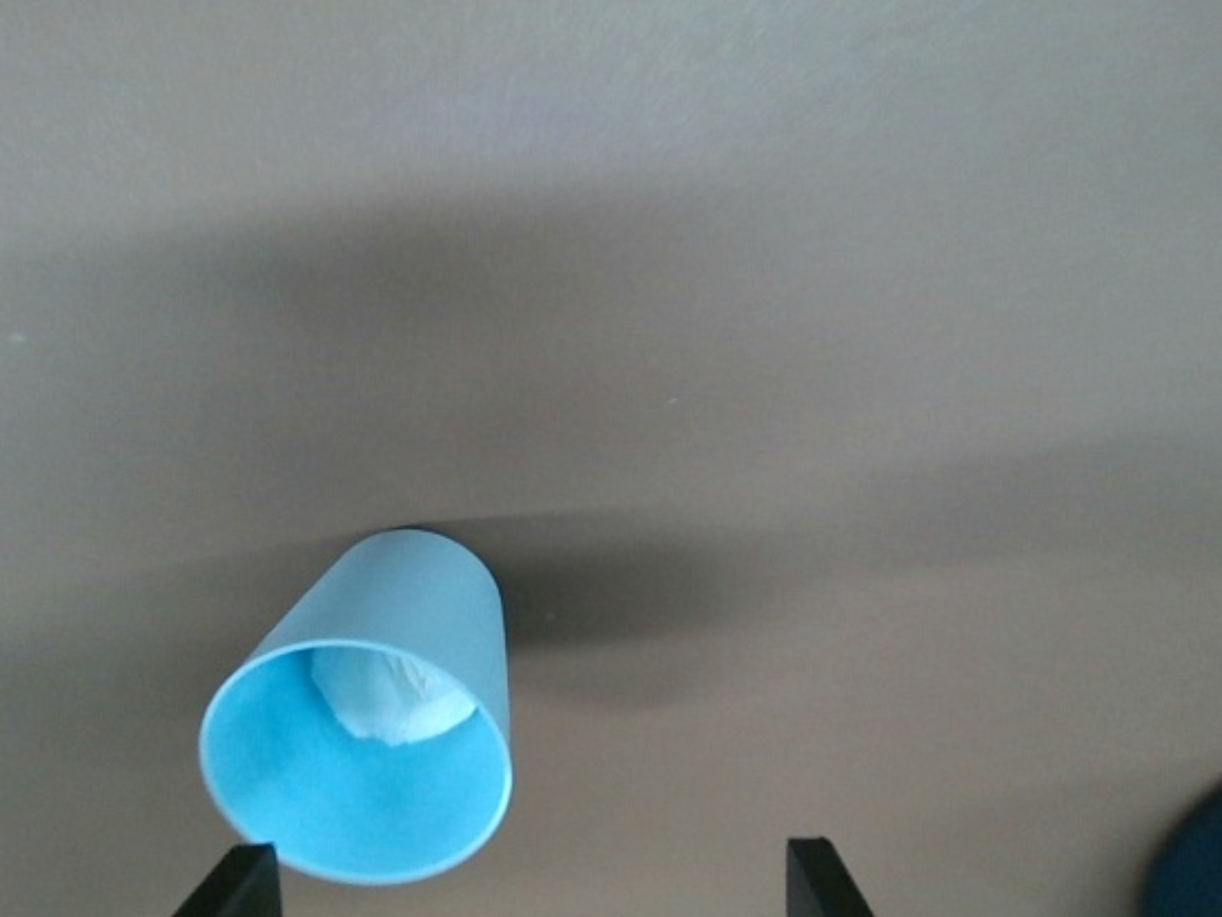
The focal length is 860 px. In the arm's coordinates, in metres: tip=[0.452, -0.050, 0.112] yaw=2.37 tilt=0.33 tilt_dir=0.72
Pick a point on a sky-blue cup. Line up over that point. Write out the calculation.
Sky-blue cup: pixel (392, 639)
Spot straight below the gripper: (564, 559)
Error right in the image ≈ -0.035 m
Error up in the image ≈ 0.019 m, ignoring height (the point only appears below the landing spot because of the viewpoint)
Image right, in the arm's axes = (cos(yaw), sin(yaw)) = (cos(2.37), sin(2.37)) = (-0.717, 0.697)
Image up, in the arm's axes = (-sin(yaw), cos(yaw)) = (-0.697, -0.717)
Move = error right × image right + error up × image up = -0.035 × (-0.717, 0.697) + 0.019 × (-0.697, -0.717) = (0.012, -0.038) m
New position = tip + move = (0.452, -0.050) + (0.012, -0.038) = (0.464, -0.088) m
Length of the move = √(0.012² + (-0.038)²) = 0.040 m
Lined up to begin with (within 0.02 m)? 0.040 ≥ 0.02, so no
